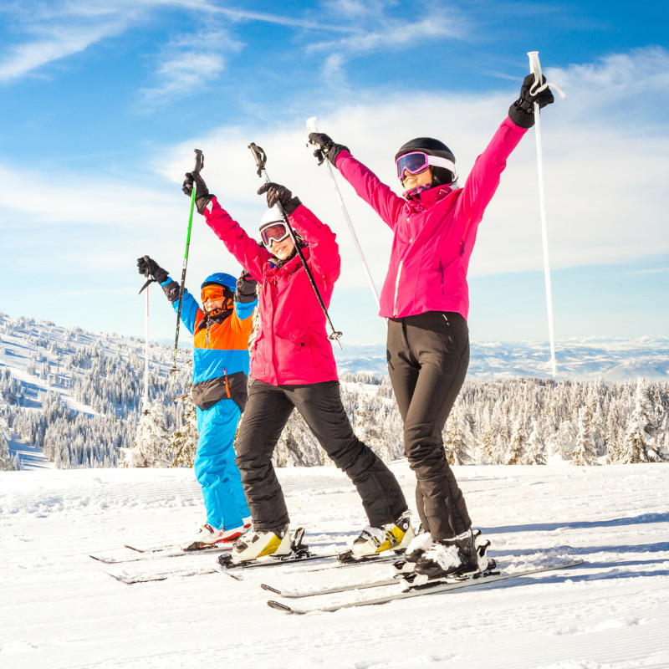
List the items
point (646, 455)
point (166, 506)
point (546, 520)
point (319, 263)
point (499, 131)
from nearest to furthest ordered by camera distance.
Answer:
point (499, 131) < point (319, 263) < point (546, 520) < point (166, 506) < point (646, 455)

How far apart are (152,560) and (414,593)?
2.37m

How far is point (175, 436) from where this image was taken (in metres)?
21.2

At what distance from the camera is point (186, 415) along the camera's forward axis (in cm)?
2067

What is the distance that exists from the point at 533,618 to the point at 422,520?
4.29 ft

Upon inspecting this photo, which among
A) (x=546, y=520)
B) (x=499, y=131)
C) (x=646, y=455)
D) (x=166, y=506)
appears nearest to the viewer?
(x=499, y=131)

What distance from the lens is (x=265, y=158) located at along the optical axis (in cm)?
534

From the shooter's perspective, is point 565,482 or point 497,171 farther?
point 565,482

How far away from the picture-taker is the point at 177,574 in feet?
13.3

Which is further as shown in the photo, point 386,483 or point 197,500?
point 197,500

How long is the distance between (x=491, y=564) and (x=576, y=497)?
12.5 ft

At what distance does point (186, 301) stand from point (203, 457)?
1.60m

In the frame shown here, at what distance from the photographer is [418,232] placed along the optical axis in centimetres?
370

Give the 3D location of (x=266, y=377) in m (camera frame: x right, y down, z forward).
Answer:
(-0.51, 0.32, 4.43)

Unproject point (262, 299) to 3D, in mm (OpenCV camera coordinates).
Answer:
(-558, -268, 4590)

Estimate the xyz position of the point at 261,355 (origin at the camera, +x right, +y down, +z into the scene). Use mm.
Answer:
(-553, 161, 4492)

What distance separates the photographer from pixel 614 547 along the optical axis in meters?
4.30

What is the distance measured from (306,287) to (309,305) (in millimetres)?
144

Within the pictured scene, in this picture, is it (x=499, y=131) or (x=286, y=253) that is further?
(x=286, y=253)

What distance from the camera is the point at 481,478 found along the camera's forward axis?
9.65 m

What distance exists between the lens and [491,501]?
23.4ft

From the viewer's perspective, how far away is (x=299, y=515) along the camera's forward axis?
6.84 meters

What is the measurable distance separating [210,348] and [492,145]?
129 inches
